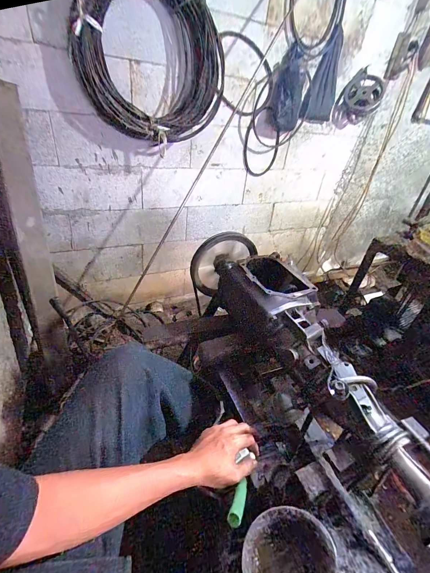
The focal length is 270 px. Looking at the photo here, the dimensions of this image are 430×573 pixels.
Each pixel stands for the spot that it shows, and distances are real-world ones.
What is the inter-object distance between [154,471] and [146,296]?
4.583ft

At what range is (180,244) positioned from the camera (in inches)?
62.59

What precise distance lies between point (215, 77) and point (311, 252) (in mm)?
1326

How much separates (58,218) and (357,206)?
1821 millimetres

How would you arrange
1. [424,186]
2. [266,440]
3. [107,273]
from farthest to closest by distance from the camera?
1. [424,186]
2. [107,273]
3. [266,440]

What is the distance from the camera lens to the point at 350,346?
1685 mm

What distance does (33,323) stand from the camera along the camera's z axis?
131.9 cm

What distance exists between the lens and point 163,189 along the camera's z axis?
1364 mm

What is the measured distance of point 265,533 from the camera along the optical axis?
1.315 ft

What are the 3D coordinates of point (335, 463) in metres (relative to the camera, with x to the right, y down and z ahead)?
(0.202, 0.296, 0.458)

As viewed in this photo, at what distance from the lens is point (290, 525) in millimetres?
400

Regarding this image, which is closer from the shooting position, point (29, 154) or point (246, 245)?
point (246, 245)

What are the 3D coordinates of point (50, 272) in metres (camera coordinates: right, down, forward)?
(-0.755, -0.066, 1.242)

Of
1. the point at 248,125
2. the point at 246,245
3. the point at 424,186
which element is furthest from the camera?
the point at 424,186

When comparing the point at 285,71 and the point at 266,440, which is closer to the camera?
the point at 266,440

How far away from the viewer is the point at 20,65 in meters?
1.049

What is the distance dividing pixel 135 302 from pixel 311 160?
1.400 m

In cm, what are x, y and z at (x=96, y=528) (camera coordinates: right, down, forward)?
(-14.9, 30.4, 34.1)

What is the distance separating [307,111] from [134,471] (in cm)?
165.7

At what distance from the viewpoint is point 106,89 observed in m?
0.998

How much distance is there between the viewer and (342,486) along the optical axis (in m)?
0.431

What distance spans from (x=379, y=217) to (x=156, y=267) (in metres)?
1.880

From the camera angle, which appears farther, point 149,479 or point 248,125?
point 248,125
